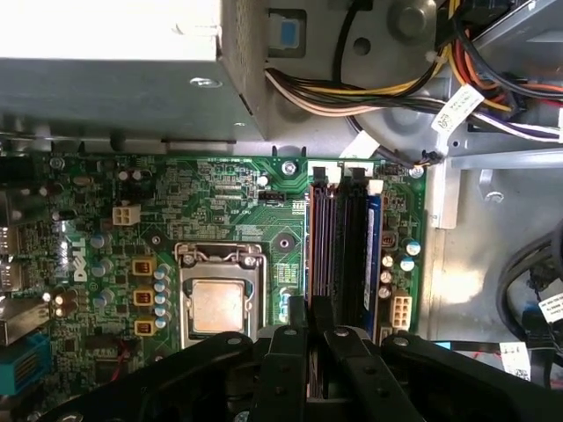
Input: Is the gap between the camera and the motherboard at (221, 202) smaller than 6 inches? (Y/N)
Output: N
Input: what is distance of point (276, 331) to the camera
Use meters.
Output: 0.123
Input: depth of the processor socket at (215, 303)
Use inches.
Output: 8.0
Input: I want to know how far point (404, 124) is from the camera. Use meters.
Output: 0.205
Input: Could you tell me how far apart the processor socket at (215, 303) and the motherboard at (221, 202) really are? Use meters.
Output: 0.059
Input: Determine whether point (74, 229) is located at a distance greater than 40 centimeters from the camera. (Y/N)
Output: N
